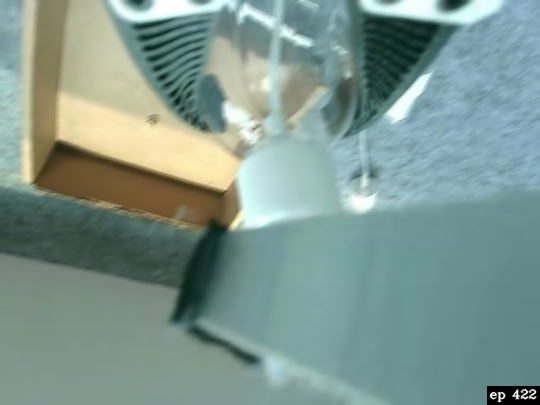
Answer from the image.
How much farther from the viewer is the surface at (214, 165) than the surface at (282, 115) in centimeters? 21.7 centimeters.
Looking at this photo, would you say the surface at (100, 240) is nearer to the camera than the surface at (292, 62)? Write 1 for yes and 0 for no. 0
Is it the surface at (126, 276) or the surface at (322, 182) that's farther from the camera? The surface at (126, 276).
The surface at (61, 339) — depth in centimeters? 37.8 centimeters.
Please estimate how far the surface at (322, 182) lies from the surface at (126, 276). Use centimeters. 40.8 centimeters.
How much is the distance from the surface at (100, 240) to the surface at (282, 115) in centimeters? 34.5 centimeters.
